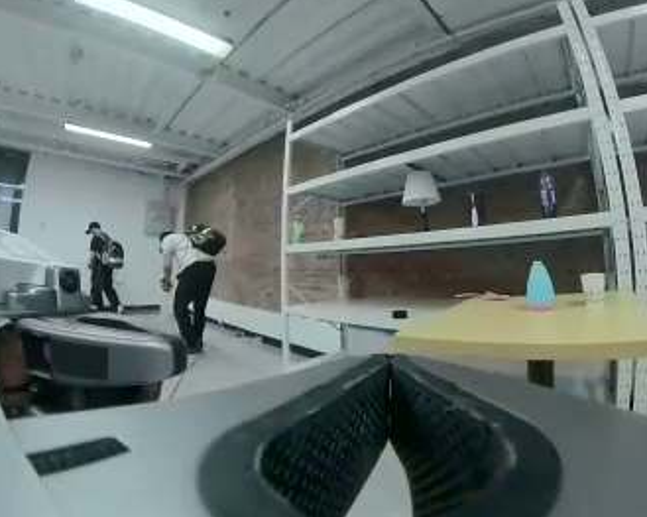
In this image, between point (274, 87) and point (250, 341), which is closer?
point (274, 87)

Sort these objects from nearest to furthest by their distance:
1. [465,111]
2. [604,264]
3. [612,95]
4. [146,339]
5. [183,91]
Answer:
1. [146,339]
2. [612,95]
3. [604,264]
4. [465,111]
5. [183,91]

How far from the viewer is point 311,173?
2927mm

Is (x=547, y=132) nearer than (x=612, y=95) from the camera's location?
No

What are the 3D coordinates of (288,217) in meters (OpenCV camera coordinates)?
(-0.254, -0.287, 2.127)

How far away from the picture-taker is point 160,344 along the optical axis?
156 mm

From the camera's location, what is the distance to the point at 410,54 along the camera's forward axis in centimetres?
191.1

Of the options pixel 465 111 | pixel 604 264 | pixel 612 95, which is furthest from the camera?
pixel 465 111

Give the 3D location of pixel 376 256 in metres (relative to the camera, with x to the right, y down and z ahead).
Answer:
(0.413, -0.010, 2.334)

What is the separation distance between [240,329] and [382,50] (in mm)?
3609

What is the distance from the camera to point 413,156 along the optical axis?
1332 millimetres

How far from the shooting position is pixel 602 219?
0.74m

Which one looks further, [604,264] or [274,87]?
[274,87]

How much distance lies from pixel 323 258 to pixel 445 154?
1703 millimetres

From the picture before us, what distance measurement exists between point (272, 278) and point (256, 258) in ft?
1.34

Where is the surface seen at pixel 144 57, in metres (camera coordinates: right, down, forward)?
(-1.739, -1.724, 2.256)

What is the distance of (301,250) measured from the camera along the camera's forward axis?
1982mm

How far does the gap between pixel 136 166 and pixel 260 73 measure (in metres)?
3.51

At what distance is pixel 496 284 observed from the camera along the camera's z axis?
5.325 feet

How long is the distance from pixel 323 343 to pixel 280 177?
1842mm

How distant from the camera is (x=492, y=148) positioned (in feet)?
3.99

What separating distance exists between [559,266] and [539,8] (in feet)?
5.40

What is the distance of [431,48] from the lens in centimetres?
179.6
